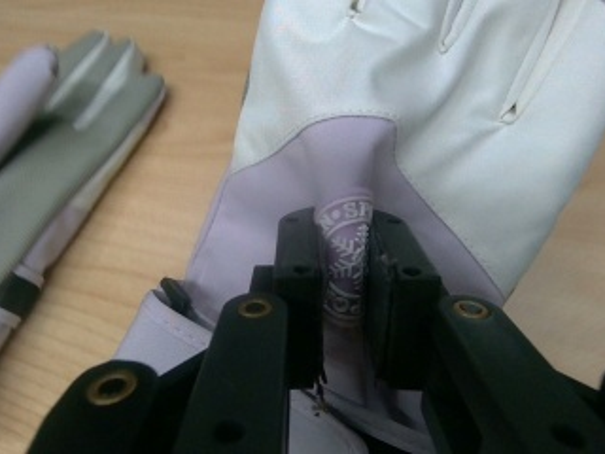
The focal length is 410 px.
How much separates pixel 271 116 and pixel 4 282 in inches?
6.06

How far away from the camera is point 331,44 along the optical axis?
11.2 centimetres

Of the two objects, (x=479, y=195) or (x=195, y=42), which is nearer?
(x=479, y=195)

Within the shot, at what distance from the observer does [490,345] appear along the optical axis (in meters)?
0.06

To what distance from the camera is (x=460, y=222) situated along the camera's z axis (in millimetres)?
115

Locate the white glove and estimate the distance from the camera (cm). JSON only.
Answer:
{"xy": [428, 122], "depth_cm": 12.0}

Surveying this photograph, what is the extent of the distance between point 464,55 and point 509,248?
60 millimetres

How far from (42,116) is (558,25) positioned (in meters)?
0.26

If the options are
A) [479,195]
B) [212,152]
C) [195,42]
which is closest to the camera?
[479,195]

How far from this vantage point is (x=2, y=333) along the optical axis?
18.5 cm

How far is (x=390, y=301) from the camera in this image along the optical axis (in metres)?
0.08

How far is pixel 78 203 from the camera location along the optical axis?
0.696 ft

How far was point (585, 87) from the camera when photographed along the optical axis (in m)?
0.12

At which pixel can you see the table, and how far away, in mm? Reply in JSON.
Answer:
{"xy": [191, 142], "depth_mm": 245}

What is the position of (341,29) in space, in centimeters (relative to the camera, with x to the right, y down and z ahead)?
(1.1, -5.5, 11.4)

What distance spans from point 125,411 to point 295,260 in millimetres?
40

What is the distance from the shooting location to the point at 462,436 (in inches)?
2.49

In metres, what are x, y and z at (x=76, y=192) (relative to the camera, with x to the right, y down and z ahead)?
(-0.117, -0.018, 0.211)

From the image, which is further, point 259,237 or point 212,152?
point 212,152
